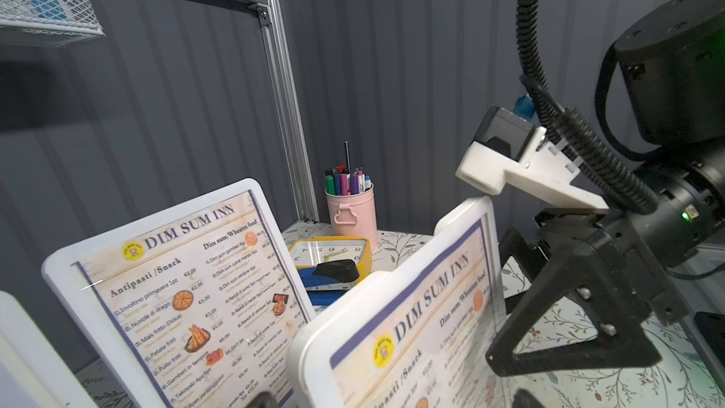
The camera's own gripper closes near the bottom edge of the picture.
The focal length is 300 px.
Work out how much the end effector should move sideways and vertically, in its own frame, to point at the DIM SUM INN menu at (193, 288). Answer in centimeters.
Left by 16.2 centimeters and down by 6.3 centimeters
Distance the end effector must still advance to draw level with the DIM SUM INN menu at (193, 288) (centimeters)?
14.1 centimeters
